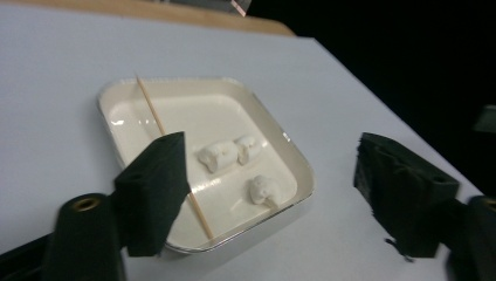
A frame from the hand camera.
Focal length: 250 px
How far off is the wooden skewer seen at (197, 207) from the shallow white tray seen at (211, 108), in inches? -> 4.4
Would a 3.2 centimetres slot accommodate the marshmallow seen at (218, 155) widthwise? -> Yes.
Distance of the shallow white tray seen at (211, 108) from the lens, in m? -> 0.258
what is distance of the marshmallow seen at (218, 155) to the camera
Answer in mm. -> 201
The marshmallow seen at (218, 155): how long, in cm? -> 3.2
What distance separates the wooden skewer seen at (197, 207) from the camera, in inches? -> 7.0
